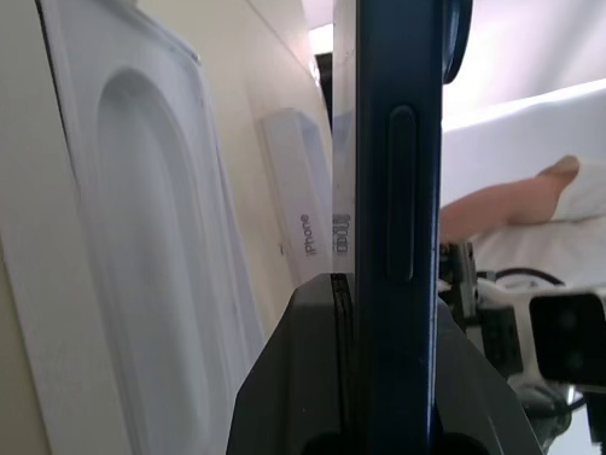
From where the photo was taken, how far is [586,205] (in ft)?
2.673

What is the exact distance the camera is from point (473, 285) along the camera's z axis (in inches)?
9.61

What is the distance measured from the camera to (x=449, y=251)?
24.2cm

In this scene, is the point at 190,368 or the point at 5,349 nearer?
the point at 5,349

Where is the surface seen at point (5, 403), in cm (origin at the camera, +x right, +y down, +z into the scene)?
(-6.4, 3.8, 10.1)

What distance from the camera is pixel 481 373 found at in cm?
6.8

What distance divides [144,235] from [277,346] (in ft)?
0.350

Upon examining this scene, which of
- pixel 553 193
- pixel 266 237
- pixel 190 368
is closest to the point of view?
pixel 190 368

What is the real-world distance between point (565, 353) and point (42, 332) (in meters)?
0.211

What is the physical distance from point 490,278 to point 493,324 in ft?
0.160

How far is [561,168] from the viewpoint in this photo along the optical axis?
2.729ft

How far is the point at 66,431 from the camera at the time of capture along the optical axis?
11.2cm

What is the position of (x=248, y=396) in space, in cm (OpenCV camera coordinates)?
(-0.8, 2.3, 6.5)

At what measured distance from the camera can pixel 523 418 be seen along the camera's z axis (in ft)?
0.206

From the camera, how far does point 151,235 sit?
16.9 cm

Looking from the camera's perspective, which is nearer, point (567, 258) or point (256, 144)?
point (256, 144)

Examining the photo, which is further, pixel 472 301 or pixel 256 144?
pixel 256 144

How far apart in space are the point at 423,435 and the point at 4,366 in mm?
93

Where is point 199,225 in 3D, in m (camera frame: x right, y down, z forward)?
(-0.044, -0.001, 0.206)

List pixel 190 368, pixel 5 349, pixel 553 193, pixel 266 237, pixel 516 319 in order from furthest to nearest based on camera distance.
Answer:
1. pixel 553 193
2. pixel 266 237
3. pixel 516 319
4. pixel 190 368
5. pixel 5 349

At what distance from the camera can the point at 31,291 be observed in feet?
0.374

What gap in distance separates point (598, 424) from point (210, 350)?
0.177 meters
